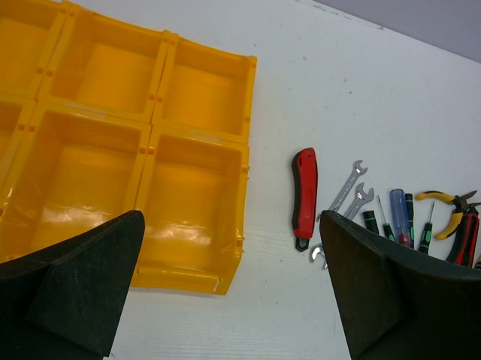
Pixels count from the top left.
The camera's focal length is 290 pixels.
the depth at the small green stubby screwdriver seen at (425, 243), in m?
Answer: It's about 0.480 m away.
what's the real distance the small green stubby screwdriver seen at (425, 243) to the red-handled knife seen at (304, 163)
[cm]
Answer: approx 24.7 cm
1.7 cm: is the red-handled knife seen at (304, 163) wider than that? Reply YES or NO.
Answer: YES
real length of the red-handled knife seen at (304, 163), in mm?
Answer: Somewhere around 150 mm.
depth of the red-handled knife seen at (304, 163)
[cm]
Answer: The camera is 44.5 cm from the red-handled knife seen at (304, 163).
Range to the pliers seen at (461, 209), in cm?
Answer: It's roughly 52.7 cm from the lens.
